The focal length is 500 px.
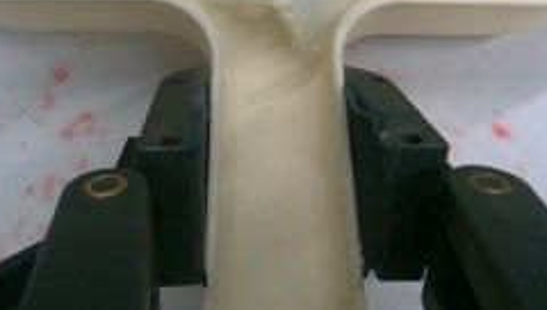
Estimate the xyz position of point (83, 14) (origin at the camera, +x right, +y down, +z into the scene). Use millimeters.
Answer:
(-37, -27, 94)

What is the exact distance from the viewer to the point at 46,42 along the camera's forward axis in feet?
0.40

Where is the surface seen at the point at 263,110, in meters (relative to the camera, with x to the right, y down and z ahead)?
(-0.002, -0.009, 0.099)

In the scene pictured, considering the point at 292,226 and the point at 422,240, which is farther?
the point at 292,226

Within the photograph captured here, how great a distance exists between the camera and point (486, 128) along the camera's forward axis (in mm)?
127

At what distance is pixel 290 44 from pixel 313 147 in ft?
0.07

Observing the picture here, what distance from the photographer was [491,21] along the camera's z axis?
0.10m

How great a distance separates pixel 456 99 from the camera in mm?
128

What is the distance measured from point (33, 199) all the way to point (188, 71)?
5.1 cm

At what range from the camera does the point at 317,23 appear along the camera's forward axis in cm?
9.8

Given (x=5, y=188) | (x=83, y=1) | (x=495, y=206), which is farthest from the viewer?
(x=5, y=188)

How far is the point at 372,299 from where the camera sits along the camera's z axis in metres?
0.12

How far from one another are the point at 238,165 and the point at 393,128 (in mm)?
33

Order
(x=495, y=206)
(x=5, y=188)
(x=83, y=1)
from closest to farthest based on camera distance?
(x=495, y=206) < (x=83, y=1) < (x=5, y=188)

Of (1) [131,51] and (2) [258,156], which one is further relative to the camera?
(1) [131,51]

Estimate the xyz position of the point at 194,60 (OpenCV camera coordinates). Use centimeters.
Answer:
(-1.9, -2.2, 11.6)

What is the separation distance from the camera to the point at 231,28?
0.334 feet

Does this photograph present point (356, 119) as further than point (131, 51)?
No

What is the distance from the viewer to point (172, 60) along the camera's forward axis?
0.12m

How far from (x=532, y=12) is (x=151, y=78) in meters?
0.08

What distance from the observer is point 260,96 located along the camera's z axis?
0.10 m

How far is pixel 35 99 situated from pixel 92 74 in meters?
0.01
